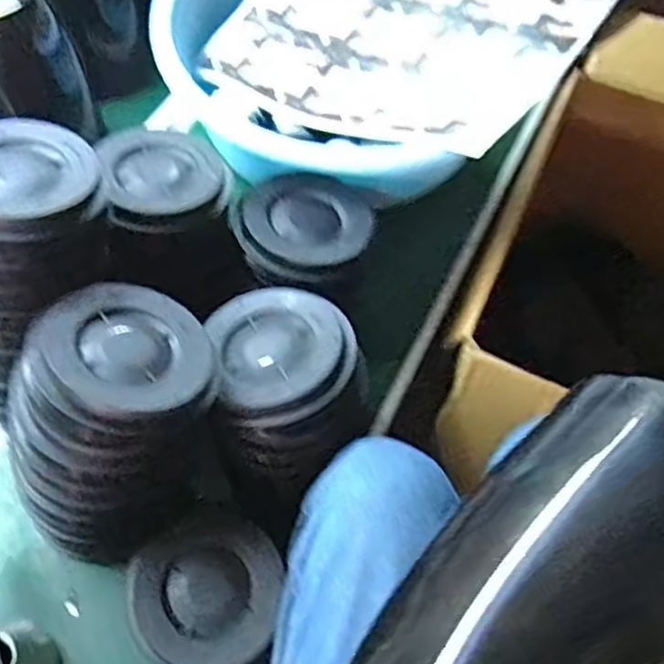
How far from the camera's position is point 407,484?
0.482m

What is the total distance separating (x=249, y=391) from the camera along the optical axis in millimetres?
504

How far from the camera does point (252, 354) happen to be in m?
0.525

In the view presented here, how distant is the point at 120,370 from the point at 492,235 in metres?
0.449

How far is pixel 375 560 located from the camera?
1.458 ft

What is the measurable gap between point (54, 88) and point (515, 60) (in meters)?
0.429

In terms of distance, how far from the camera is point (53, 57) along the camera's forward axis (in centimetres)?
64.9

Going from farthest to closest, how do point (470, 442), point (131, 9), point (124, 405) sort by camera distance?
point (131, 9)
point (470, 442)
point (124, 405)

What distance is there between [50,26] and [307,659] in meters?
0.569

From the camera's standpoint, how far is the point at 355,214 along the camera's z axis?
62.2 cm

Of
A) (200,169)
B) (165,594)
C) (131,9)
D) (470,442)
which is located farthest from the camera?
(131,9)

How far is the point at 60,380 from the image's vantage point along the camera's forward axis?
0.416m

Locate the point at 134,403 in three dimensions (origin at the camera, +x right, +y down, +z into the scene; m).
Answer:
(-0.121, 0.044, 0.430)

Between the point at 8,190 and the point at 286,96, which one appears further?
the point at 286,96

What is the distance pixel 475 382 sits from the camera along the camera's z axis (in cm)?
64.6

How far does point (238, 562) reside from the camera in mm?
523

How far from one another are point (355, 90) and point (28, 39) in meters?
0.307

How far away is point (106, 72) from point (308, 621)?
0.620 meters

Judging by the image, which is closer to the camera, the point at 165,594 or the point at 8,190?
the point at 8,190

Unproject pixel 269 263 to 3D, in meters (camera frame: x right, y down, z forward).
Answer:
(-0.052, -0.056, 0.586)

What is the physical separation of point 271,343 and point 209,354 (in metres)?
0.064

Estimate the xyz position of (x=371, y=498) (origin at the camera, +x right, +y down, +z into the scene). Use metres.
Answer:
(0.024, 0.106, 0.467)

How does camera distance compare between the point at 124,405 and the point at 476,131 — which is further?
the point at 476,131
